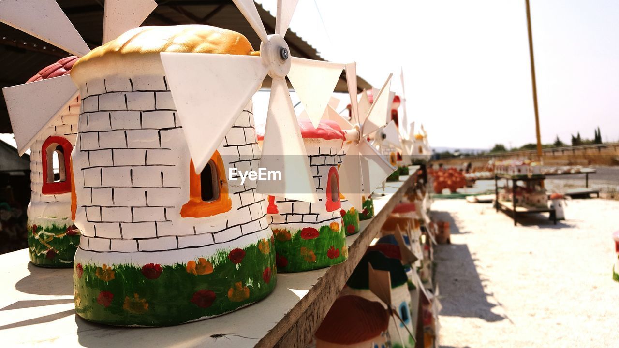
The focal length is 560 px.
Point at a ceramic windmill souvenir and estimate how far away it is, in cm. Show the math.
Pixel: (313, 219)
Edges: (302, 270), (326, 120)
Size in the image = sqrt((326 - 302)^2 + (270 - 120)^2) = 152 px
Real size: about 27.0 cm
Distance = focal length * real size / size in the image = 560 * 27.0 / 152 = 99.5 cm
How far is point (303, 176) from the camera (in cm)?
79.8
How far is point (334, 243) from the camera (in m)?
1.010
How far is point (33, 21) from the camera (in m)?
0.990
